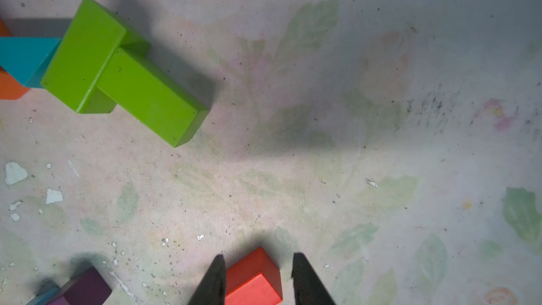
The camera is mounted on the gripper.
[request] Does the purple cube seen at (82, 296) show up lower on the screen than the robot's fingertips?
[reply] Yep.
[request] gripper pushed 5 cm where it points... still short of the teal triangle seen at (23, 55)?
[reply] Yep
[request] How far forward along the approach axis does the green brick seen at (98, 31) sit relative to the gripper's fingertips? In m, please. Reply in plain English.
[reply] The forward distance from the fingertips along the approach axis to the green brick seen at (98, 31) is 0.076 m.
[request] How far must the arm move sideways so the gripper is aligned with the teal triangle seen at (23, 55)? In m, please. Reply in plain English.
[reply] Measured left/right from the fingertips, the teal triangle seen at (23, 55) sits 0.145 m to the left.
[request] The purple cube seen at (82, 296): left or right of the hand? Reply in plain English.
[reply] With the gripper as reference, the purple cube seen at (82, 296) sits to the left.
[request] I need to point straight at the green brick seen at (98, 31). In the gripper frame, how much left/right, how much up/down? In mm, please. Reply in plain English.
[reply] The sideways and vertical offset from the gripper's axis to the green brick seen at (98, 31) is 96 mm to the left and 89 mm up.
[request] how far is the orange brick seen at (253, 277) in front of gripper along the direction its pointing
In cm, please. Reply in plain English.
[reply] Looking down the gripper's axis, the fingertips are behind the orange brick seen at (253, 277) by 3.2 cm.
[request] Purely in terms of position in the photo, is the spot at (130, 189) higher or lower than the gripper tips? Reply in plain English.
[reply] The spot at (130, 189) is higher in the photo.
